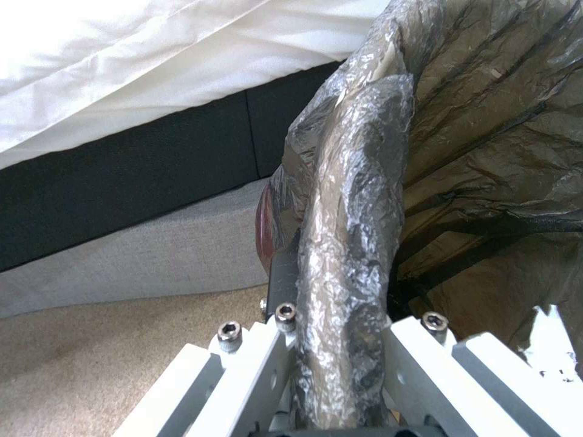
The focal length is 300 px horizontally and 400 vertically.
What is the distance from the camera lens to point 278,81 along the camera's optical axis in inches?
16.14

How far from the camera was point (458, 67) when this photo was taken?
0.163 meters

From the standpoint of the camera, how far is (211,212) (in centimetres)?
48.6

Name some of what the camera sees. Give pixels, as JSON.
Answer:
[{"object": "crinkled black bag liner", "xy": [352, 243]}]

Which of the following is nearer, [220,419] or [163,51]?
[220,419]

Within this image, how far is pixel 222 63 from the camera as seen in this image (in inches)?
13.49

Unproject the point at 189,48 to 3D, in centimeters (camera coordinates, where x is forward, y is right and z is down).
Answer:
(31.4, -10.8, -14.1)

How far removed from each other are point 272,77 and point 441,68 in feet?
0.845

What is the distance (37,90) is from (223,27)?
0.191m

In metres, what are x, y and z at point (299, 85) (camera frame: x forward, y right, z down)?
(0.420, 0.013, -0.148)

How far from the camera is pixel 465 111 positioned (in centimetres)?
19.1

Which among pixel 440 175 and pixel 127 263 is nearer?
pixel 440 175

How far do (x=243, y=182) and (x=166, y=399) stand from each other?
0.424m

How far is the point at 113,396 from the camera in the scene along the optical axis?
481mm

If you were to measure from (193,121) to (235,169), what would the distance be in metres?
0.088

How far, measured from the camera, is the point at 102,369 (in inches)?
19.83

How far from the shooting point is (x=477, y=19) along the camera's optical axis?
0.477 feet
